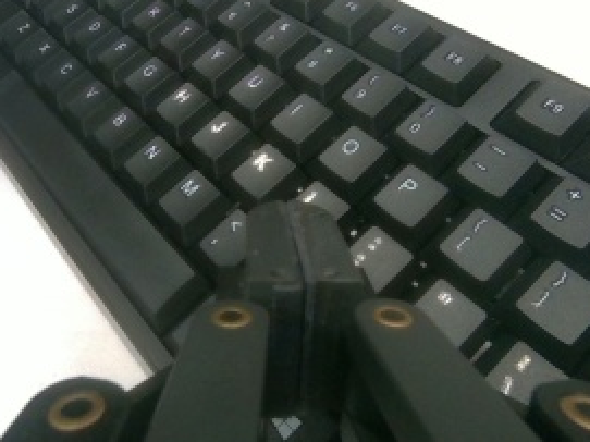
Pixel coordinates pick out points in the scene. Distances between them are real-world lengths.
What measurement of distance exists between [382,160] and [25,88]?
0.424 ft

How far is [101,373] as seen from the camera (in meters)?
0.13

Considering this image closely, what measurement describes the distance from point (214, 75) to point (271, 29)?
0.080 ft

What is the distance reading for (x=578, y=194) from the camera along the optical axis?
11.2 cm

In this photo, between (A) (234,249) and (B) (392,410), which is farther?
(A) (234,249)

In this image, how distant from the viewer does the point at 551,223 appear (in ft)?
0.36

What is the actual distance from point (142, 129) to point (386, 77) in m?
0.07

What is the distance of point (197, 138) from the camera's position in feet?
0.45

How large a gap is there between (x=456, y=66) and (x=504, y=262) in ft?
0.19

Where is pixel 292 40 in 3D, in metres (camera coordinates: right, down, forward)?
(-0.001, -0.056, 0.147)

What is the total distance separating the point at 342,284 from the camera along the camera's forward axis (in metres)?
0.07

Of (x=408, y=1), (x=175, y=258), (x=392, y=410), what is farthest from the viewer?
(x=408, y=1)

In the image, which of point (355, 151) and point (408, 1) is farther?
point (408, 1)

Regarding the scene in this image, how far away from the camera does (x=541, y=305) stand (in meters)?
0.10

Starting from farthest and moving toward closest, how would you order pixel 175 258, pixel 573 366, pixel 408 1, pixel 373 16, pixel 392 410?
1. pixel 408 1
2. pixel 373 16
3. pixel 175 258
4. pixel 573 366
5. pixel 392 410

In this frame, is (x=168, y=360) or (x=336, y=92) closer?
(x=168, y=360)

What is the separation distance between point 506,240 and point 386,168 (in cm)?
3.3

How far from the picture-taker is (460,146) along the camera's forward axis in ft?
0.41

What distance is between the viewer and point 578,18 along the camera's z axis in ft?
0.55

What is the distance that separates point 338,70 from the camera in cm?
13.9

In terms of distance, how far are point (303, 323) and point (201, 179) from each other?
6.7 cm

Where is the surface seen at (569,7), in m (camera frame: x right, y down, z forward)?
(0.093, -0.073, 0.169)

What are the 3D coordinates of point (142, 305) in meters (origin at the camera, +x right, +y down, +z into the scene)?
(-0.039, 0.022, 0.117)
